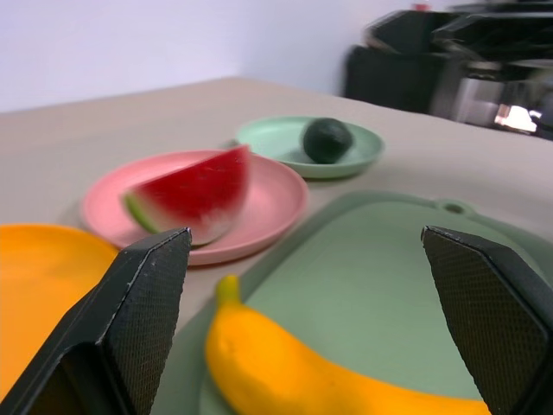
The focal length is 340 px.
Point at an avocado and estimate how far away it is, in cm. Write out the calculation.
Location: (327, 140)
Opposite edges: (309, 123), (342, 156)
Apparent span = √((342 − 309)² + (156 − 123)²) = 47 px
Physical span ≈ 5.6 cm
Distance = focal length × physical span / apparent span = 340 × 5.6 / 47 = 40.5 cm
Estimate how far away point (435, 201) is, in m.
0.34
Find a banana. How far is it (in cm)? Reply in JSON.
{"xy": [263, 371], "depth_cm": 13.9}
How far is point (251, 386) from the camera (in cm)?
13.6
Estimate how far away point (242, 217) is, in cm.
30.5
